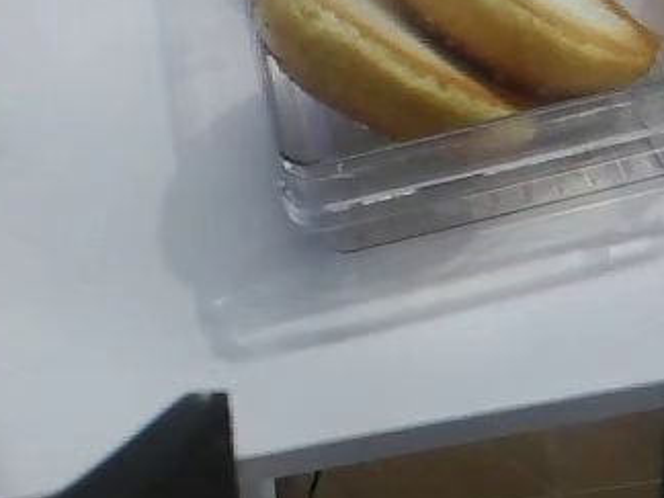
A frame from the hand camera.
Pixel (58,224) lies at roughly 34 centimetres from the camera.
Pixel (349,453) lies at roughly 29 centimetres from the camera.
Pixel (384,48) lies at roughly 28 centimetres from the camera.
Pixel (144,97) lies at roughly 38 centimetres from the camera.
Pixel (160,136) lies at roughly 36 centimetres from the camera.
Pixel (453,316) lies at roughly 30 centimetres from the camera.
